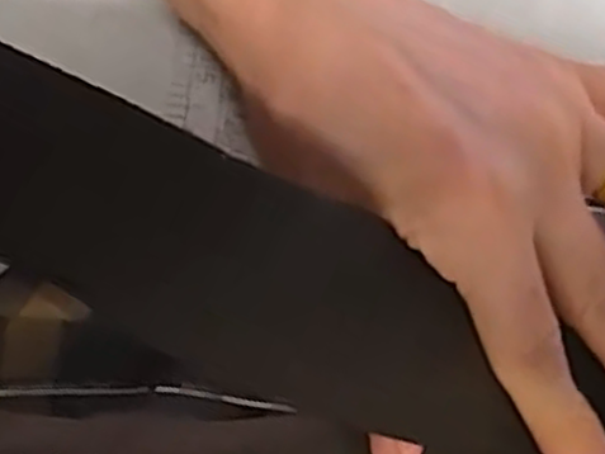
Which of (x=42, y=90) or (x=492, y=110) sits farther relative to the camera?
(x=42, y=90)

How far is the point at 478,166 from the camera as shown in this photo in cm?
21.2

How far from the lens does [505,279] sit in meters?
0.22

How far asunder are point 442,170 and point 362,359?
5.1cm

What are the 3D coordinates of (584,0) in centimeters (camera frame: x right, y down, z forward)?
(8.4, -6.8, 29.9)

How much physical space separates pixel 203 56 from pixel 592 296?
0.400 ft

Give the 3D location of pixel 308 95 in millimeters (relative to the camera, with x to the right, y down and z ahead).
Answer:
(1, -31, 232)

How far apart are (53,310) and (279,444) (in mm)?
64

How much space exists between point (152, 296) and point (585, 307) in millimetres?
102

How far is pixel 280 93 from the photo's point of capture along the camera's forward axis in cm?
23.6

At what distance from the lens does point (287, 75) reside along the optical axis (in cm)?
23.4

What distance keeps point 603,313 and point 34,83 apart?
5.90 inches

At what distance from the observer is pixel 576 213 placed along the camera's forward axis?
22.7cm

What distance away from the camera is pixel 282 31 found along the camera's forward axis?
233 millimetres

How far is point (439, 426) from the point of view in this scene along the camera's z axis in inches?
9.44

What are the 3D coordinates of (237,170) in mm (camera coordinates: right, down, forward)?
(-15, -13, 219)

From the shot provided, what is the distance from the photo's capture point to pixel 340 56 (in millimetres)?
228

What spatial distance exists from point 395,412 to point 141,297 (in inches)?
2.65

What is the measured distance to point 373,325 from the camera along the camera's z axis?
0.758 ft
